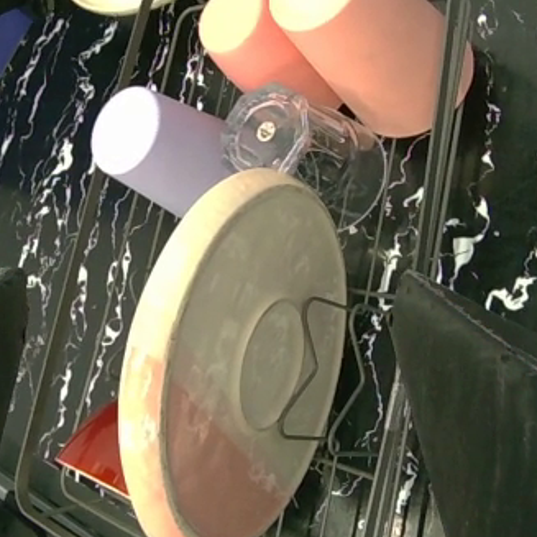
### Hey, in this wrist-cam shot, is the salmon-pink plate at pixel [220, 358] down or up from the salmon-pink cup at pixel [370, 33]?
Down

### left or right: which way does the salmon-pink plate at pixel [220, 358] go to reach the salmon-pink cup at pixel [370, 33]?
Right

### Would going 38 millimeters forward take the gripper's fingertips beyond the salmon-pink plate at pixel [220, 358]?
No

